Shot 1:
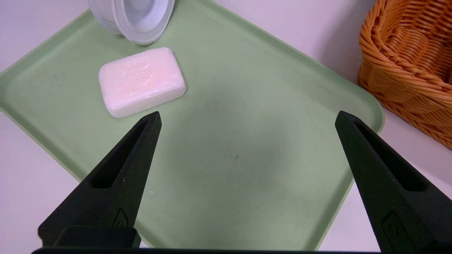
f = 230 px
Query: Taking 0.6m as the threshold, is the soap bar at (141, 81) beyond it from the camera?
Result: no
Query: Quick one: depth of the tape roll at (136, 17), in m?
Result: 0.264
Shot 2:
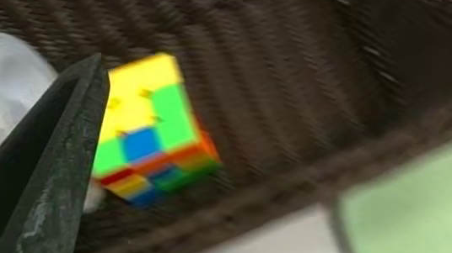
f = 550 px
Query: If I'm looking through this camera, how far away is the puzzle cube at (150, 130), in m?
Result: 0.283
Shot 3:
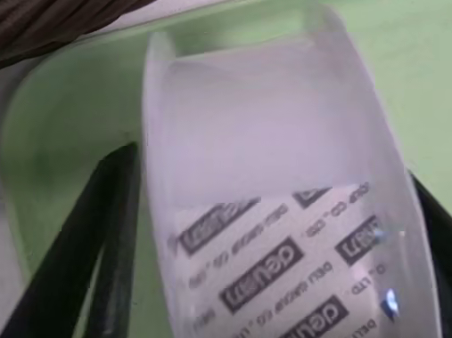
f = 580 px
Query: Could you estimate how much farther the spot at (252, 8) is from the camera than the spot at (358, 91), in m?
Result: 0.079
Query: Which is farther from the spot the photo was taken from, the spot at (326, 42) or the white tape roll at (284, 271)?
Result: spot at (326, 42)
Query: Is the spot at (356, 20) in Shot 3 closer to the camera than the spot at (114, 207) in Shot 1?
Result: no
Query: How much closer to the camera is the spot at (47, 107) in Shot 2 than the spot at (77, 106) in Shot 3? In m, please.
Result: 0.086
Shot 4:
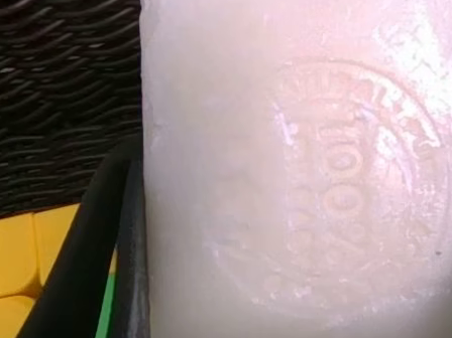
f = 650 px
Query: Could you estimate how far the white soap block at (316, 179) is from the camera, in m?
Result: 0.108
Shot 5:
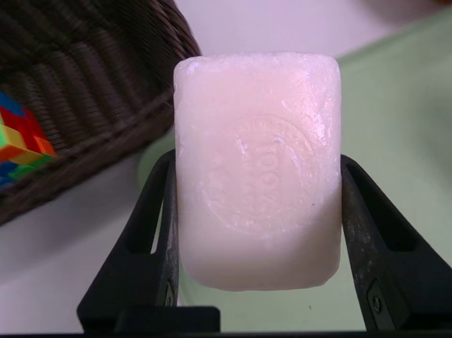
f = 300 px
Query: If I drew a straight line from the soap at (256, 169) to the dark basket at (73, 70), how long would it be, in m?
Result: 0.270
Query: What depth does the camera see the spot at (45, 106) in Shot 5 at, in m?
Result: 0.294
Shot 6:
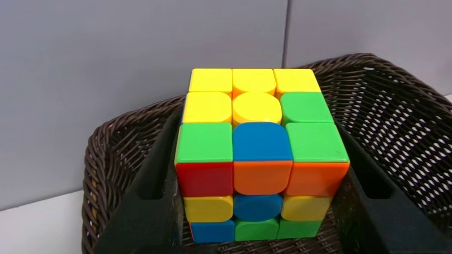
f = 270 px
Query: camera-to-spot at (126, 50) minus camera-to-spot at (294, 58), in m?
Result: -0.050
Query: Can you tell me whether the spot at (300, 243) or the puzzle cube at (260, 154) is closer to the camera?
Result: puzzle cube at (260, 154)
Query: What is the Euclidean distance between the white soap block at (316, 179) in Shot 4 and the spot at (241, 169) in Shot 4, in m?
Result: 0.013
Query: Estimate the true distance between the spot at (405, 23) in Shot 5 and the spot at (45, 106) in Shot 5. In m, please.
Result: 0.362
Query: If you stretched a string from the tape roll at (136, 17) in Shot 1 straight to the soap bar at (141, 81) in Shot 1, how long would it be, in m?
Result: 0.083
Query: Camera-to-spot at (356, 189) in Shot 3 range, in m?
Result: 0.098
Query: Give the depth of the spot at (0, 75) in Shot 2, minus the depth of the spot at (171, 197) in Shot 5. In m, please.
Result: 0.180
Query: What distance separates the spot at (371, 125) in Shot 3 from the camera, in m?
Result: 0.106
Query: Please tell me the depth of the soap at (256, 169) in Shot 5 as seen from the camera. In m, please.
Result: 0.109
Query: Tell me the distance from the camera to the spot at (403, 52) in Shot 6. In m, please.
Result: 0.299
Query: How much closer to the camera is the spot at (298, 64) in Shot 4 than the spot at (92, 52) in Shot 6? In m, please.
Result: 0.101
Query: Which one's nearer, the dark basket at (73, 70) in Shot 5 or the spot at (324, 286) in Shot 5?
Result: spot at (324, 286) in Shot 5
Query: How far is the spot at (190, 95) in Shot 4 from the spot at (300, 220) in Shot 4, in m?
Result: 0.028
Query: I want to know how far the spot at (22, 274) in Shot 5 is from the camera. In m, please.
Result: 0.272
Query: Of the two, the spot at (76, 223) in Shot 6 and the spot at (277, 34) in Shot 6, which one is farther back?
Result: spot at (76, 223) in Shot 6
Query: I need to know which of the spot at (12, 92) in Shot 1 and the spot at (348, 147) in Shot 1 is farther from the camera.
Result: spot at (12, 92) in Shot 1
